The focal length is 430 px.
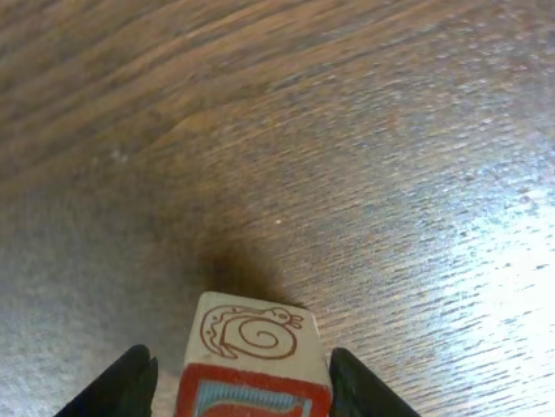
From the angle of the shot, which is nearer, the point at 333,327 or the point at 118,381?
the point at 118,381

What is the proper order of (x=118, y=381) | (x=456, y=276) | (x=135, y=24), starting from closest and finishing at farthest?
(x=118, y=381), (x=135, y=24), (x=456, y=276)

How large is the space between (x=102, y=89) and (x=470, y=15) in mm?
85

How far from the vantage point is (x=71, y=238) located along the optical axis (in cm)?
10.5

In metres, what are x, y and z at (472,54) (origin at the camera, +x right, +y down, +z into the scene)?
(0.044, -0.035, 0.100)

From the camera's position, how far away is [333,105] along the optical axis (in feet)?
0.33

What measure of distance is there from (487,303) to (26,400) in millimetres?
133

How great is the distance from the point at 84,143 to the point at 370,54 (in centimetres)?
7.1

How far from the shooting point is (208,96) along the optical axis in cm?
9.9

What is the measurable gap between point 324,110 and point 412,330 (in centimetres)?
6.3

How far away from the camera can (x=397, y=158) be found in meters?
0.10

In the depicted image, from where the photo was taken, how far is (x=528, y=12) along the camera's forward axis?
99 mm

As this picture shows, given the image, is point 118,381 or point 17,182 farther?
point 17,182

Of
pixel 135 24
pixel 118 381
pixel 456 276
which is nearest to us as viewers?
pixel 118 381

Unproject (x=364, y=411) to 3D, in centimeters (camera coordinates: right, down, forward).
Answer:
(1.4, 3.3, 6.9)

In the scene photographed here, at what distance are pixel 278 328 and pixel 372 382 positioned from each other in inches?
1.17

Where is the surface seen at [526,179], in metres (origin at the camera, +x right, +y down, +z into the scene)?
(0.060, -0.007, 0.109)

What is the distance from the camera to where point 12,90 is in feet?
0.31

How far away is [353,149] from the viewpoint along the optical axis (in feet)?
0.34

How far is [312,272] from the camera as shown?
0.11 metres

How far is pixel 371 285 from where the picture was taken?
0.11 metres

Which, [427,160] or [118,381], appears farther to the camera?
[427,160]
